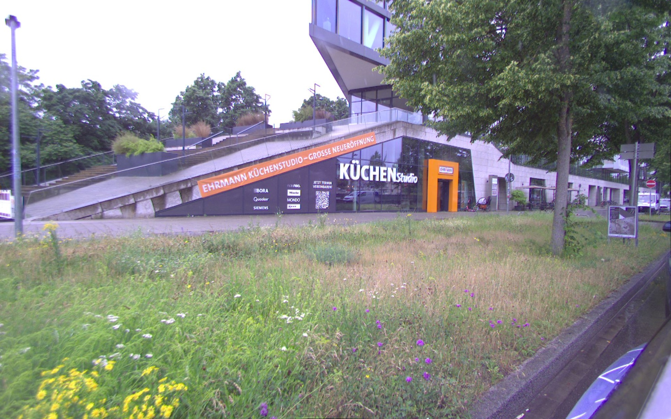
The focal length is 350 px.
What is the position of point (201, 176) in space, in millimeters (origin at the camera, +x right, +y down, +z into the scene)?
(-6117, -1315, 16338)

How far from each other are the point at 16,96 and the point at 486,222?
15.3m

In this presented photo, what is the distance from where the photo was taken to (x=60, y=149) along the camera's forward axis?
32119 mm

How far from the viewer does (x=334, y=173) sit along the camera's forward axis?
69.3ft

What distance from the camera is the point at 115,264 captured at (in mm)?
4777

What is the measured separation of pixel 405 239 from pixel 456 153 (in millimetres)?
44418

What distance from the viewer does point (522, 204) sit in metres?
39.6

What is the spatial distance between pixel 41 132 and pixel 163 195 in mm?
26904

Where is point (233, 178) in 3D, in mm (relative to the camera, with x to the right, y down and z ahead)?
(-4865, -1271, 17291)

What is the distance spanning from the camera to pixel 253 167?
17923 millimetres

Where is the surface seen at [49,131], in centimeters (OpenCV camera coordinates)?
(-2657, -671, 3276)

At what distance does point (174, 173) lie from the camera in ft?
58.2

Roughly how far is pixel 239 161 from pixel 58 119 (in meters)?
33.6

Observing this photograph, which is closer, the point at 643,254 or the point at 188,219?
the point at 643,254

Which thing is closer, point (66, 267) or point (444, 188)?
point (66, 267)

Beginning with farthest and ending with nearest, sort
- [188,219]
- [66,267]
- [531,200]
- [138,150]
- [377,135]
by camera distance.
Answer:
[531,200] → [377,135] → [138,150] → [188,219] → [66,267]

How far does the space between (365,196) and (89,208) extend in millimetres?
31933

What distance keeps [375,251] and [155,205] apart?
11.7 m

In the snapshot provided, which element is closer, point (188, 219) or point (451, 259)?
point (451, 259)

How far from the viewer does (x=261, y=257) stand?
644 centimetres

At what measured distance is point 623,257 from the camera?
23.6 ft

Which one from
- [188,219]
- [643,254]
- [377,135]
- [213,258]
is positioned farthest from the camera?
[377,135]

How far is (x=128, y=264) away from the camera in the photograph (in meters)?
4.62
